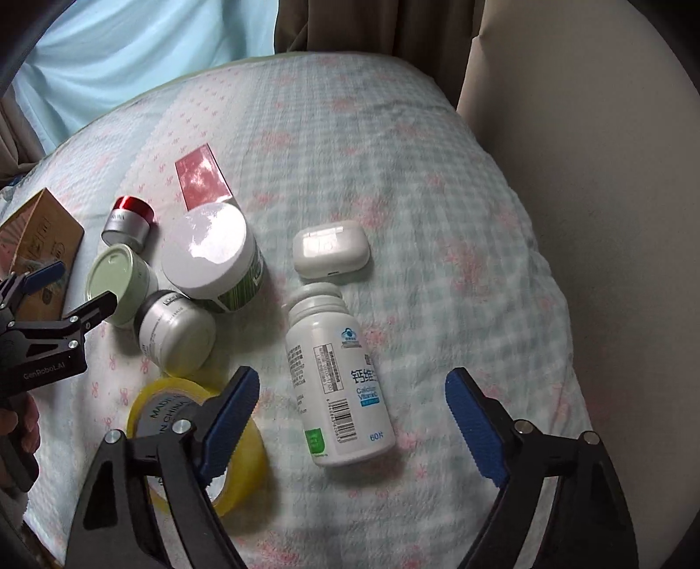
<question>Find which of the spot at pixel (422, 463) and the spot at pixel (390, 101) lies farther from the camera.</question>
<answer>spot at pixel (390, 101)</answer>
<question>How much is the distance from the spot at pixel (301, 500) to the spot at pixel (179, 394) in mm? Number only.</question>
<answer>109</answer>
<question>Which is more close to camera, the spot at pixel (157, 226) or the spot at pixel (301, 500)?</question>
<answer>spot at pixel (301, 500)</answer>
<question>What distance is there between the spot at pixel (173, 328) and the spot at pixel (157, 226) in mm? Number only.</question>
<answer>168</answer>
